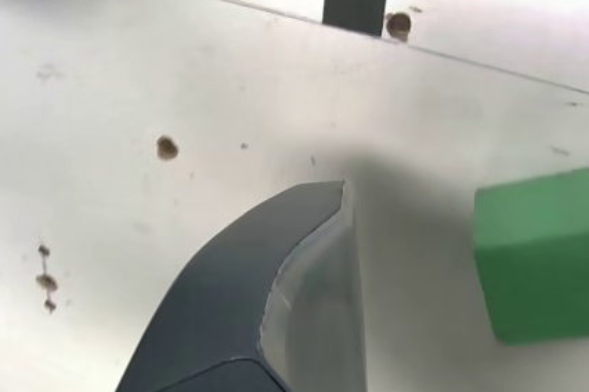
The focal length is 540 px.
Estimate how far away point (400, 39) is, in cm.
17.3
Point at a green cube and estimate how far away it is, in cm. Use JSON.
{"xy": [546, 260], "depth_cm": 15.8}
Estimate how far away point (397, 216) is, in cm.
20.9
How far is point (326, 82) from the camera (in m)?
0.19
